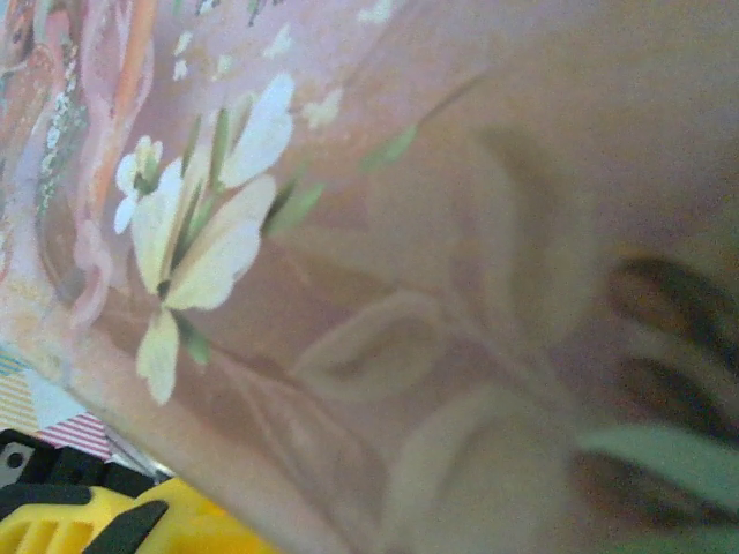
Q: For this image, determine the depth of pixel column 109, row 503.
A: Close to 0.134 m.
